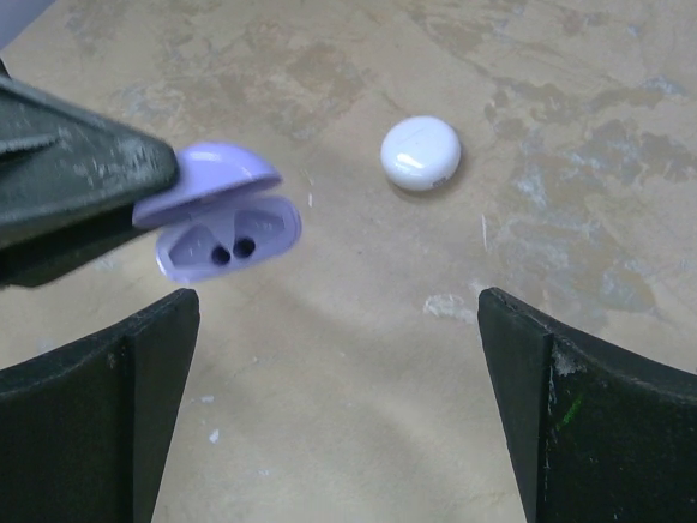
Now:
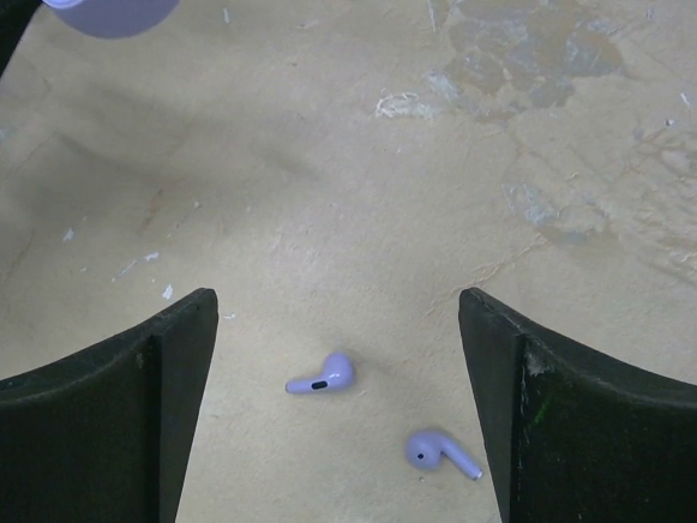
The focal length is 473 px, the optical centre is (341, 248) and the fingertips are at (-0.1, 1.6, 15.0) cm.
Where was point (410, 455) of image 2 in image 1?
out of view
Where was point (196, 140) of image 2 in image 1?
[266, 303]
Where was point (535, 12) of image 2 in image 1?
[577, 244]
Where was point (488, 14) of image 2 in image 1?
[535, 238]
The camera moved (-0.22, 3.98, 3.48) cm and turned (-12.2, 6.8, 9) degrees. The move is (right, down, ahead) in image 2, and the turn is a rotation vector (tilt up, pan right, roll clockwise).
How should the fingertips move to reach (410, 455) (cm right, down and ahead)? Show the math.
In image 1: out of view, so can't triangulate
Depth ≈ 20.1 cm
Right of the camera = (x - centre x) × depth / focal length = (410 - 341) × 20.1 / 473 = 2.9 cm
Down from the camera = (y - centre y) × depth / focal length = (455 - 248) × 20.1 / 473 = 8.8 cm
Offset = (right, down, depth) - fingertips = (2.9, 8.8, 20.1) - (-0.1, 1.6, 15.0) = (3.0, 7.2, 5.1) cm
Between the fingers? no
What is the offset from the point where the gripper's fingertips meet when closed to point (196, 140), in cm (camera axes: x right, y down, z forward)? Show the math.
In image 1: (266, 303)
Lens distortion: small
Without the rotation = (266, 303) rotated by (12.2, -6.8, -9) degrees = (209, 218)
Shift in y = 218 - 140 = 78 px
Pixels from centre = 218 - 248 = -30 px
Depth = (focal length × move down - pixels from centre × move ahead) / shift = (473 × 3.98 - (-30) × 3.48) / 78 = (1882.54 - (-104.4)) / 78 = 1986.94 / 78 = 25.5 cm
Right of the camera = (x - centre x) × depth / focal length = (196 - 341) × 25.5 / 473 = -7.8 cm
Down from the camera = (y - centre y) × depth / focal length = (140 - 248) × 25.5 / 473 = -5.8 cm
Offset = (right, down, depth) - fingertips = (-7.8, -5.8, 25.5) - (-0.1, 1.6, 15.0) = (-7.7, -7.4, 10.5) cm
Between the fingers? no
